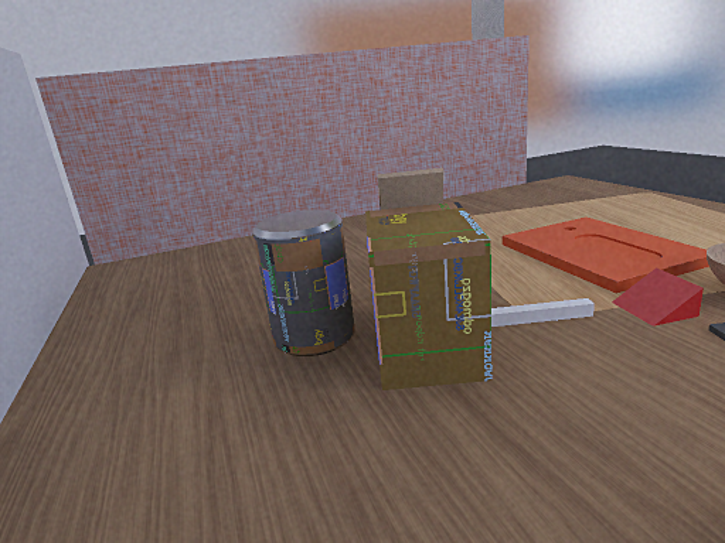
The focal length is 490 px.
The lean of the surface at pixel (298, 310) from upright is 0 degrees.
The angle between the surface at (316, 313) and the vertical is 0 degrees.
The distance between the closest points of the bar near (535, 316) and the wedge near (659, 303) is 2.9 centimetres.
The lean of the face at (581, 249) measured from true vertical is 86 degrees.
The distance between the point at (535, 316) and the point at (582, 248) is 17.0 centimetres.
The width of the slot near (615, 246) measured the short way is 3.8 centimetres.
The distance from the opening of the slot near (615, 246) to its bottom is 0.3 centimetres.
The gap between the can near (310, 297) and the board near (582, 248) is 24.1 centimetres.
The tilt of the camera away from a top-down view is 69 degrees.
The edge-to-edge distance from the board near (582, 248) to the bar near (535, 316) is 4.9 centimetres.
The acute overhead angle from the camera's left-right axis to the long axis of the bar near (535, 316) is 2 degrees.
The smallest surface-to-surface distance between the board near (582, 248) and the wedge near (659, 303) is 1.4 centimetres.
